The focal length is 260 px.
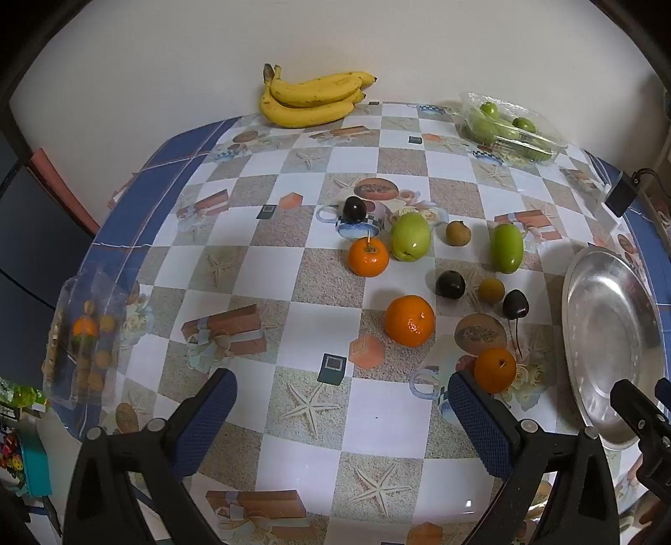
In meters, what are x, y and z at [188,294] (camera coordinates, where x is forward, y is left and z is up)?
(0.253, 0.170, 0.000)

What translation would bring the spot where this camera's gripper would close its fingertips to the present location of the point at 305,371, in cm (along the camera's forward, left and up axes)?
(7.4, 2.8, -2.9)

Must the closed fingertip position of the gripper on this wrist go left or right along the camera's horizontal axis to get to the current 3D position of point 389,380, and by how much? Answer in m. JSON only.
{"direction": "right", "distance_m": 0.039}

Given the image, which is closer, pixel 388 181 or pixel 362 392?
pixel 362 392

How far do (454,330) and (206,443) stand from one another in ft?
0.655

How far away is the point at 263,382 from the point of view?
0.205 metres

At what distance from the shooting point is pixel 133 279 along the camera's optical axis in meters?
0.278

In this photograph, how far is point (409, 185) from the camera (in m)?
0.283

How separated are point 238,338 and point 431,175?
290mm

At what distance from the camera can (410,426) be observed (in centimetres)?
17.6

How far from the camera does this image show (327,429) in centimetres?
18.3

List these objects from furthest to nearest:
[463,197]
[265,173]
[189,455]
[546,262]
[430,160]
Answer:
[265,173]
[430,160]
[463,197]
[546,262]
[189,455]

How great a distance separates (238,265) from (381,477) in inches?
9.63

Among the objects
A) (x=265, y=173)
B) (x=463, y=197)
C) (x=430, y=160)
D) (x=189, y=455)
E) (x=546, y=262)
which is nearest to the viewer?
(x=189, y=455)

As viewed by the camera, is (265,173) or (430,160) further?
(265,173)

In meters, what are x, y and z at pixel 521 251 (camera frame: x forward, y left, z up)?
(0.200, -0.174, 0.041)

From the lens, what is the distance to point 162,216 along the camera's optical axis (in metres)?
0.326

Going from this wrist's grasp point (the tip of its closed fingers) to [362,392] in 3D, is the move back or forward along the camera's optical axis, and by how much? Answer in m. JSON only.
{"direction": "forward", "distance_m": 0.062}

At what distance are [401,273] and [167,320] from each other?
25.7 cm

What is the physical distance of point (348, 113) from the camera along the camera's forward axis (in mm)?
364

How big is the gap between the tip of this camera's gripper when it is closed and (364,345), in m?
0.082

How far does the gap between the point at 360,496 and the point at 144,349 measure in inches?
10.60

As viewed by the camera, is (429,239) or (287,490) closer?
(287,490)

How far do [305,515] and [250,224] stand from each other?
30.5 centimetres

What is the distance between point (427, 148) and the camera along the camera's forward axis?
313 mm

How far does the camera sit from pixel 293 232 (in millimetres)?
271

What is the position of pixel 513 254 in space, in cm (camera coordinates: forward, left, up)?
(19.8, -16.1, 3.7)
